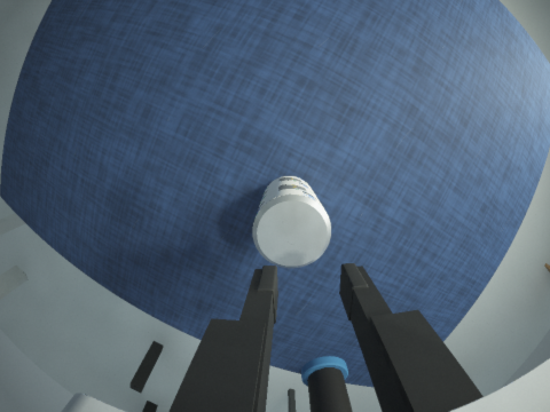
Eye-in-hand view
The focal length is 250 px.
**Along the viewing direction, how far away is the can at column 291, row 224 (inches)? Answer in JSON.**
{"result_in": 7.8}

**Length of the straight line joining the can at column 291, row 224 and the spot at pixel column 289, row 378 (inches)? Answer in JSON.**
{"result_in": 73.5}

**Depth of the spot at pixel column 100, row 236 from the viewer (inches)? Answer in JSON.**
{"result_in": 13.4}

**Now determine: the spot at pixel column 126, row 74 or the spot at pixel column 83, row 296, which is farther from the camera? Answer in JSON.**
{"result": "spot at pixel column 83, row 296"}

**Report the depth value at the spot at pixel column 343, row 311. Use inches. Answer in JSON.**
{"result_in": 14.2}

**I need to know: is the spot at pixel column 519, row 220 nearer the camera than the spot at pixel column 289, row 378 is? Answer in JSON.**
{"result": true}

